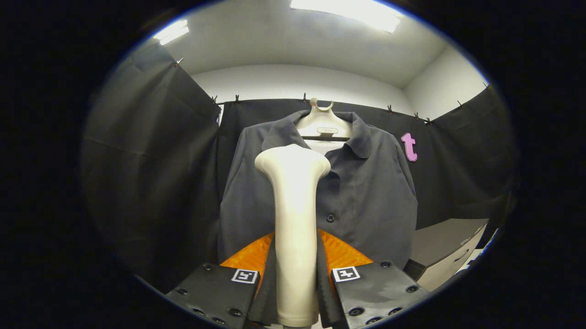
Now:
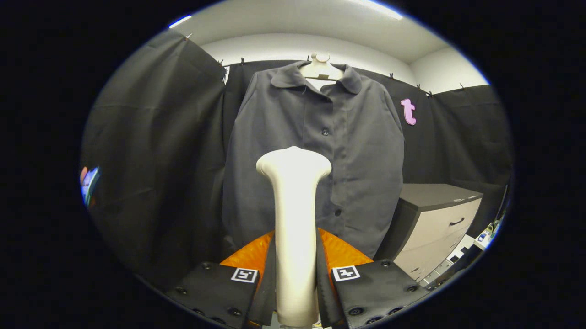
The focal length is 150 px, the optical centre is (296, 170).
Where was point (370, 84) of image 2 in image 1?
[381, 139]
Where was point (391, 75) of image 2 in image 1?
[389, 107]
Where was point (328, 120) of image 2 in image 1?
[334, 202]
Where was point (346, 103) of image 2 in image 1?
[355, 175]
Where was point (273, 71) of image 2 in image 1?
[264, 129]
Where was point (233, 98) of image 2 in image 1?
[228, 146]
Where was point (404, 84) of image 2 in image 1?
[402, 116]
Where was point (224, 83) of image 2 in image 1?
[218, 125]
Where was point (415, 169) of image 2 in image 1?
[420, 206]
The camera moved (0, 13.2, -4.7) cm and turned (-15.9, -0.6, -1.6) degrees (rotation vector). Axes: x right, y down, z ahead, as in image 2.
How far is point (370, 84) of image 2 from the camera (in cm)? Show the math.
Same point in image 1: (381, 139)
Lens distortion: too large to triangulate
Depth by eye ≈ 35.4 cm
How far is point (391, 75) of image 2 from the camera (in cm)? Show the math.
Same point in image 1: (389, 107)
Lens distortion: too large to triangulate
Depth by eye ≈ 97.8 cm
